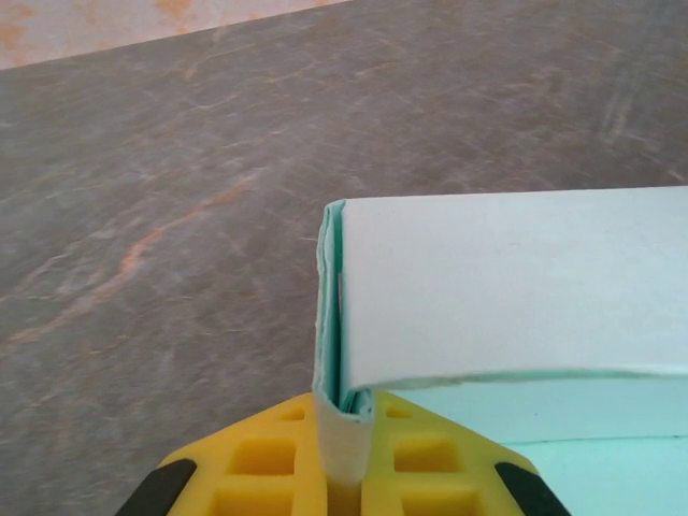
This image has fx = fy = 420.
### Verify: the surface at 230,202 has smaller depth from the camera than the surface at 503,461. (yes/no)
no

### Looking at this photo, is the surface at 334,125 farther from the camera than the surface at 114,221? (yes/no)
yes

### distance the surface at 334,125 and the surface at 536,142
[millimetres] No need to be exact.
128

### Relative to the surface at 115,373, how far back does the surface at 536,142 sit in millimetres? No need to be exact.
89

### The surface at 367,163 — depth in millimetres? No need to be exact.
252

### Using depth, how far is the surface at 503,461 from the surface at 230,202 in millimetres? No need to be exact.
202

